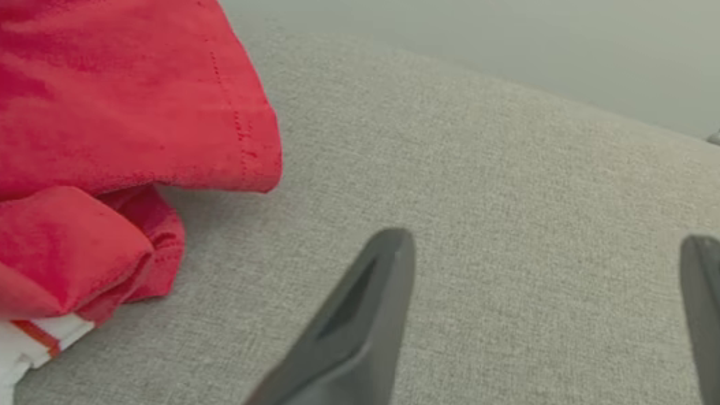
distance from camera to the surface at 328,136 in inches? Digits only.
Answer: 14.4
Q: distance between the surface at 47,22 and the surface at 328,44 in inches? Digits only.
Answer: 9.6
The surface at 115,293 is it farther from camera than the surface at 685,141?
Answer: No.
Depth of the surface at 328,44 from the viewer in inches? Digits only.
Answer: 19.0
